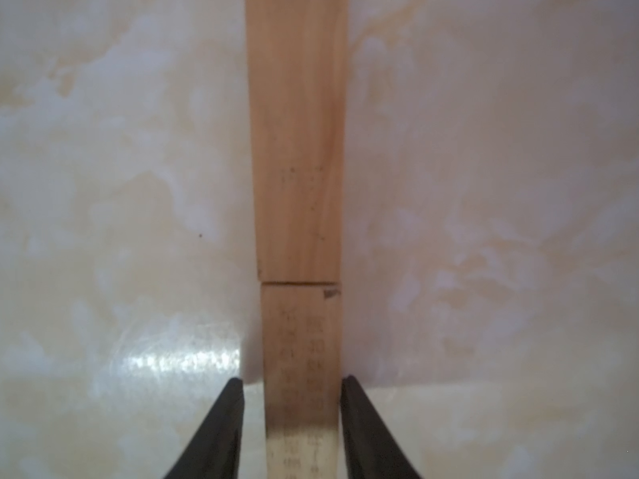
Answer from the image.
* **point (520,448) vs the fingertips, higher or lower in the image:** lower
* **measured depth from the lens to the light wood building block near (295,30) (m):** 0.063
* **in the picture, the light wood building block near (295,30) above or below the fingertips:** above
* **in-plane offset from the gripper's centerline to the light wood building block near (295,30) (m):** right 0.001 and up 0.101
